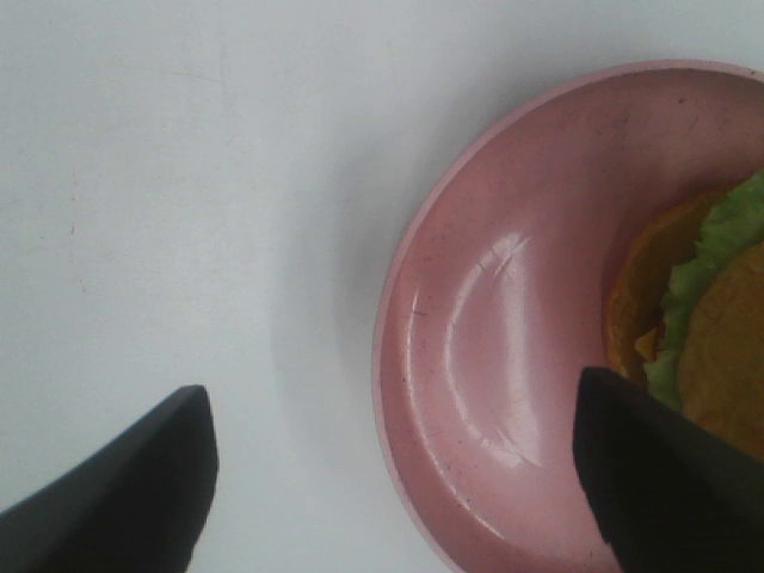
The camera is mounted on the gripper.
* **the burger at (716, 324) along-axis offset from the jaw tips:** 4.9 cm
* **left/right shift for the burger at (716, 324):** right by 9.5 cm
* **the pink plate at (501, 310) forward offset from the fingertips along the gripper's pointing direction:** 10.6 cm
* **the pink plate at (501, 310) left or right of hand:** right
